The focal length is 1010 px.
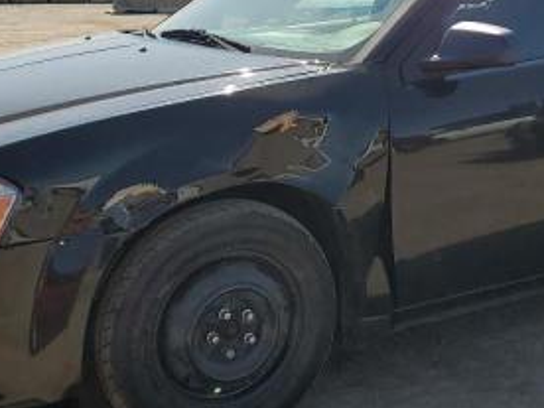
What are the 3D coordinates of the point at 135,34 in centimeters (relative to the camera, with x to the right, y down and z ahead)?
(-54, -68, 407)

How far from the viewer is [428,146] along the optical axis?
10.2 ft

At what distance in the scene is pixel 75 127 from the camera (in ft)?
8.92

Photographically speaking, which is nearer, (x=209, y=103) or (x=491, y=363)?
(x=209, y=103)

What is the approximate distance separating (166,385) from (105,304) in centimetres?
31

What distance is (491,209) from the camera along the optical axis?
10.6 ft

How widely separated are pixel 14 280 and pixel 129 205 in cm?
34

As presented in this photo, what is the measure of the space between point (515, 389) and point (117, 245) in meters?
1.46

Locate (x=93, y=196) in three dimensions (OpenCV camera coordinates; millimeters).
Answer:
(-459, -22, 2661)

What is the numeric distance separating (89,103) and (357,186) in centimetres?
81

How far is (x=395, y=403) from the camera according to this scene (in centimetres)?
327

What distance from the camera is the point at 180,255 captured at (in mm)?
2784

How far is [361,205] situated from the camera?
3021 mm

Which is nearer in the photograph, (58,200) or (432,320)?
(58,200)

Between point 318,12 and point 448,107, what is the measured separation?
67 cm

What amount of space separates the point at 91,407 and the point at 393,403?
978mm

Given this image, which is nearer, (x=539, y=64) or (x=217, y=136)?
(x=217, y=136)

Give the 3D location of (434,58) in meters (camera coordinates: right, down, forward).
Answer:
(0.50, -0.45, 3.07)

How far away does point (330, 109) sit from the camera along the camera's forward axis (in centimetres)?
296

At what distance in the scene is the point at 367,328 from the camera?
316 centimetres

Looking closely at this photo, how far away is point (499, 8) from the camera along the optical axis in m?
3.36
